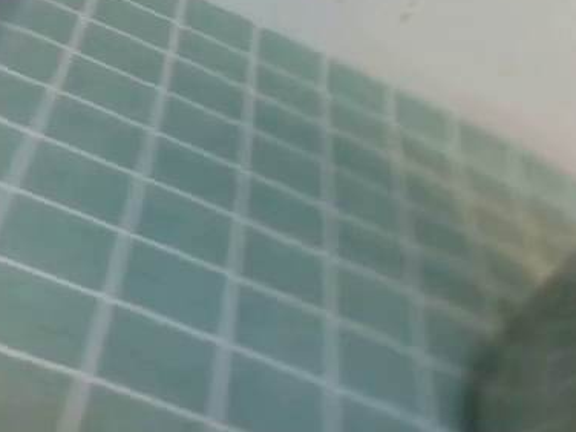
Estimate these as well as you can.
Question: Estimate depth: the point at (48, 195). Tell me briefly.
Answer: Approximately 38.9 centimetres.

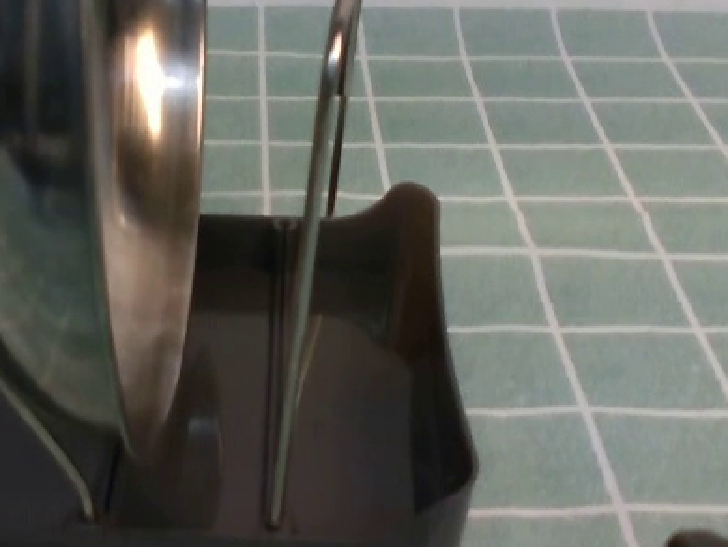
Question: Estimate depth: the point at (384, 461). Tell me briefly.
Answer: Approximately 34.6 centimetres.

